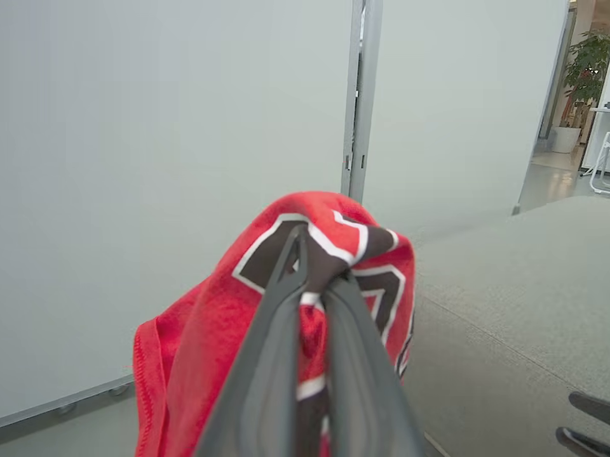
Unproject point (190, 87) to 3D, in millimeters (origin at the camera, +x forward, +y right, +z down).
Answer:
(509, -190, -235)

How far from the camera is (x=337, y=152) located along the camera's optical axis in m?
0.737

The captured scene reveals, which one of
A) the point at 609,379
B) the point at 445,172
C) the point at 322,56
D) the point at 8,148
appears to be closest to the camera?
the point at 609,379

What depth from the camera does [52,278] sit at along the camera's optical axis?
0.496m

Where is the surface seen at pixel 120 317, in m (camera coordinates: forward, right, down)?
(0.583, -0.347, 0.167)

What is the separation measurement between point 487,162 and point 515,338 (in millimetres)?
835

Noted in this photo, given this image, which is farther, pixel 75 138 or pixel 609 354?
pixel 75 138

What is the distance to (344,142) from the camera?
739 mm

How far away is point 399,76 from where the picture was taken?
73.0cm

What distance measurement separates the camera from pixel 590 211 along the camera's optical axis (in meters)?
0.848

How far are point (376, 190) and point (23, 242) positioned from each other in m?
0.736

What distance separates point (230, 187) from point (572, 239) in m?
0.723

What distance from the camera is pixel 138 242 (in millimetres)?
554

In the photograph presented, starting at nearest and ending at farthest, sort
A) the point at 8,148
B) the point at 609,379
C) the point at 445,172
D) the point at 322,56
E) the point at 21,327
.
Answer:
the point at 609,379, the point at 8,148, the point at 21,327, the point at 322,56, the point at 445,172

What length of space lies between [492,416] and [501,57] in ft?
3.154

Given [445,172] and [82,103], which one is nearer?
[82,103]

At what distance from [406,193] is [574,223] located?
40.3 centimetres

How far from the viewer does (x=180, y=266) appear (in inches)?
24.24

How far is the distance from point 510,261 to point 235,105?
22.40 inches

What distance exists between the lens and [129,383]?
25.32 inches

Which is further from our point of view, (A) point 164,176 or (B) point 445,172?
(B) point 445,172

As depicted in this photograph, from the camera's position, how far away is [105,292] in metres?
0.553

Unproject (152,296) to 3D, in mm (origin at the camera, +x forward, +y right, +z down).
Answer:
(605, -297, 131)
